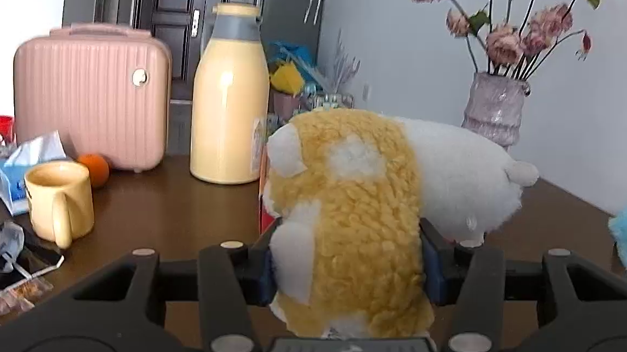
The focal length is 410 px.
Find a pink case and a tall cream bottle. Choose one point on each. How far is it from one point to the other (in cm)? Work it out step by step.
Pink case: pixel (93, 83), depth ≈ 58.7 cm
Tall cream bottle: pixel (230, 90), depth ≈ 66.8 cm
Offset across the image ≈ 23.1 cm
Depth offset = 66.8 - 58.7 = 8.1 cm
Straight-line distance = √(offset across the image² + depth offset²) = √(23.1² + 8.1²) = 24.5 cm
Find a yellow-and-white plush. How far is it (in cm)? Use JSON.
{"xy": [354, 179], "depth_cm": 12.6}
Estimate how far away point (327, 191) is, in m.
0.12
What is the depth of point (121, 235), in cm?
46.0
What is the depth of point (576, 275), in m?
0.08
